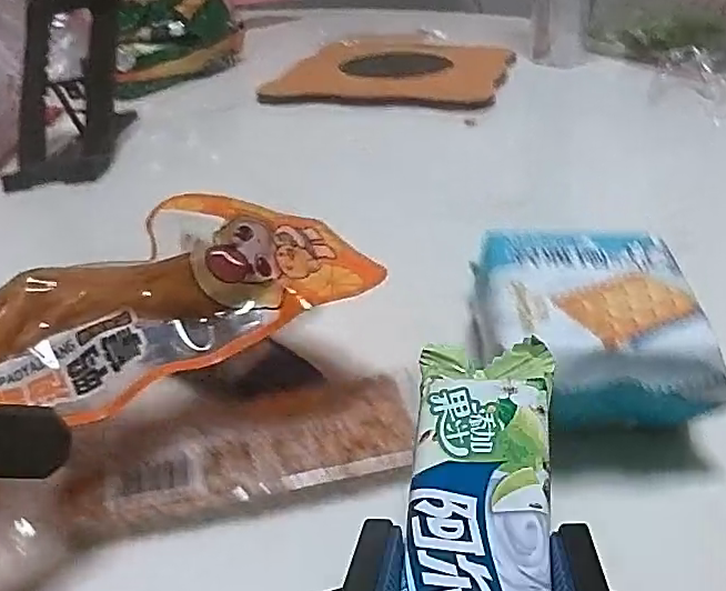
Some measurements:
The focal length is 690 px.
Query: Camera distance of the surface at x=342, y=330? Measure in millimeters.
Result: The camera is 264 millimeters from the surface at x=342, y=330.
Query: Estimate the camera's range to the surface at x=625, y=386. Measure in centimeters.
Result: Depth: 17.6 centimeters.
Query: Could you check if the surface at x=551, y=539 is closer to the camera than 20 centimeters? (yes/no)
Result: yes
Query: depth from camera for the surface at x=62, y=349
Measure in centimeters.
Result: 18.0 centimeters, roughly.
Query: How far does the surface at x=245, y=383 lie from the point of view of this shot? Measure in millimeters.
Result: 233 millimeters or so.
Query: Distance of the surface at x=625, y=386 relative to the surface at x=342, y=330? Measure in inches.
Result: It comes to 4.7 inches.
